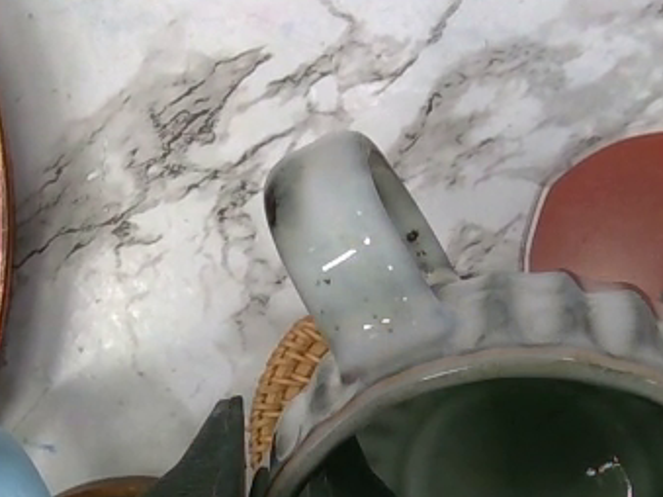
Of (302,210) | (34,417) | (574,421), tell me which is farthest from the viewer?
(34,417)

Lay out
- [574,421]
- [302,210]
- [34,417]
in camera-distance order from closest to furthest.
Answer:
[302,210] → [574,421] → [34,417]

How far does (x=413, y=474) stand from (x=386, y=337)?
0.163ft

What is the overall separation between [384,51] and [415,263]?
13.0 centimetres

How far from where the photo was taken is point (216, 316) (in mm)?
229

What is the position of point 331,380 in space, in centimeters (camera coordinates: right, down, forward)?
(0.0, 2.0, 11.5)

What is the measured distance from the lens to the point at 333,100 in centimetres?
23.1

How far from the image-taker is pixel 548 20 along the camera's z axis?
0.760 feet

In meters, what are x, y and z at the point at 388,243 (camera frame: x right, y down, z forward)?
(0.008, -0.001, 0.114)

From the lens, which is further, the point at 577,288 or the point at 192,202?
the point at 192,202

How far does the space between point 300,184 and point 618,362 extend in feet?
0.17

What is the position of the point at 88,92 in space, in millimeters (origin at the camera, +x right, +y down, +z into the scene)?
(-72, -46, 231)

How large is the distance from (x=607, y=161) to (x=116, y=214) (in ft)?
0.48

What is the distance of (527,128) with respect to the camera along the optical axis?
0.23 metres

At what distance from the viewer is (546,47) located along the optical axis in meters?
0.23

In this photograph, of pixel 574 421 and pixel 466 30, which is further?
pixel 466 30

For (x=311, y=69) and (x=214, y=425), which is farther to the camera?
(x=311, y=69)

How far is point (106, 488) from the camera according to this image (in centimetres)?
21.8

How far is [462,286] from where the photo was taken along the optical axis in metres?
0.12

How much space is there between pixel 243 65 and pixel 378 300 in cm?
13.8

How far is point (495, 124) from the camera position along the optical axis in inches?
9.08

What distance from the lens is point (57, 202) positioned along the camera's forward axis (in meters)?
0.23

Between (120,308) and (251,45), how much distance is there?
8.7 cm
